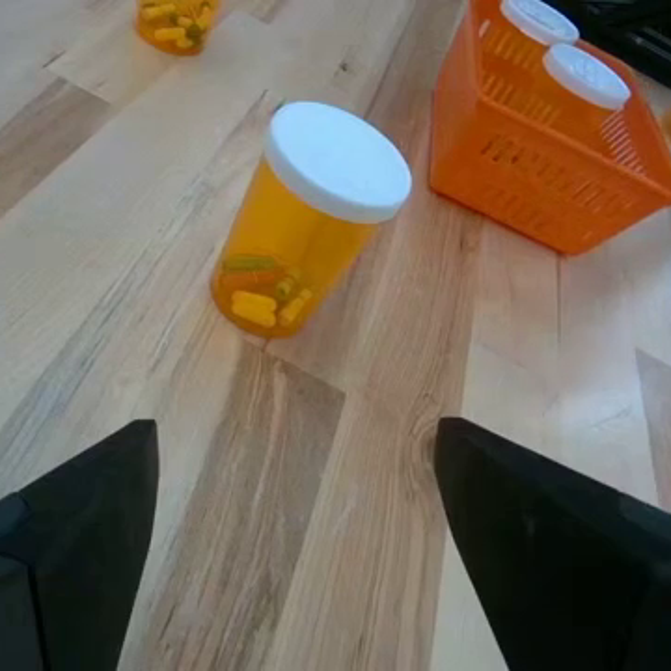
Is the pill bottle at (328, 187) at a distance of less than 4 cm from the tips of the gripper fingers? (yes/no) no
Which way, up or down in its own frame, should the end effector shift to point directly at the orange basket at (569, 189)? For pointing at the orange basket at (569, 189), the required vertical shift in the gripper frame is up.
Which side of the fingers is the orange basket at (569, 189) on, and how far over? Compared with the fingertips, the orange basket sits off to the side by 13.9 cm to the right.
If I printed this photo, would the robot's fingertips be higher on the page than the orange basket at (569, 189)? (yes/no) No.
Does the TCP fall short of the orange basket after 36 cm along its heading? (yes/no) no
